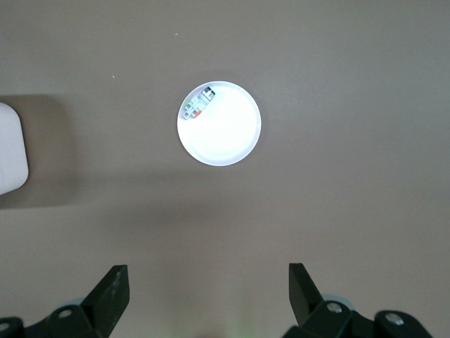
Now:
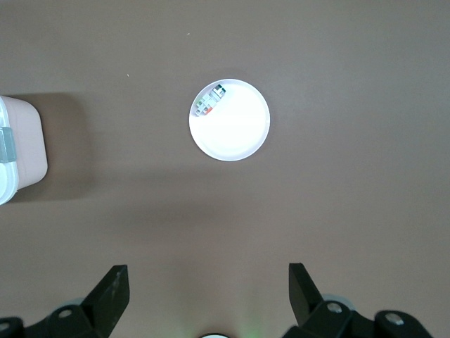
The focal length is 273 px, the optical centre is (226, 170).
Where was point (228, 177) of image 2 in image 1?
[218, 182]
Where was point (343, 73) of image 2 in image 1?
[336, 76]
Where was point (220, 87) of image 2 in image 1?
[209, 90]
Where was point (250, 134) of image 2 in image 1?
[241, 138]
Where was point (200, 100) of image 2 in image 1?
[189, 103]
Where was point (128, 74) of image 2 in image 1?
[113, 76]
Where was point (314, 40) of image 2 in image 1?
[306, 42]
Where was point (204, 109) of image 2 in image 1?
[192, 112]
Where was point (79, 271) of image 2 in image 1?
[62, 281]
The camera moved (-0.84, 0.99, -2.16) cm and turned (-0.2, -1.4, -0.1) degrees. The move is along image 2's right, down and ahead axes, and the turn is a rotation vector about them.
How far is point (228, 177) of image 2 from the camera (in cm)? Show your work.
Same point in image 1: (218, 182)
Lens distortion: small
Without the rotation = (218, 182) rotated by (0.2, 1.4, 0.1) degrees = (225, 181)
Parallax in y = 181 - 177 = 4 px, too small to triangulate
Estimated depth ≈ 65.8 cm
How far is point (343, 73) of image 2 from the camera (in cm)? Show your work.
Same point in image 1: (336, 76)
Lens distortion: small
Without the rotation = (336, 76) rotated by (0.2, 1.4, 0.1) degrees = (344, 74)
Parallax in x = 344 - 343 = 1 px, too small to triangulate
Estimated depth ≈ 61.8 cm
